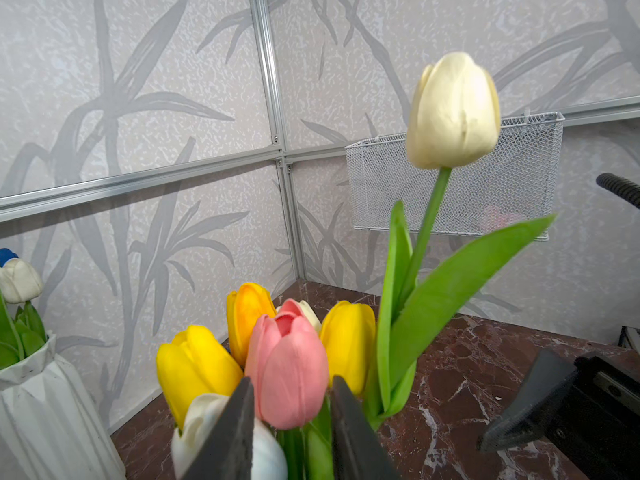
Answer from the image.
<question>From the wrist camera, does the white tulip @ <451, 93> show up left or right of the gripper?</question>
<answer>right</answer>
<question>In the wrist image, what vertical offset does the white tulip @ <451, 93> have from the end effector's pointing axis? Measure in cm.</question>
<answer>8.6 up</answer>
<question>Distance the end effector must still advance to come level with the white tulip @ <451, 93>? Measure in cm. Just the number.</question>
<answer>6.0</answer>
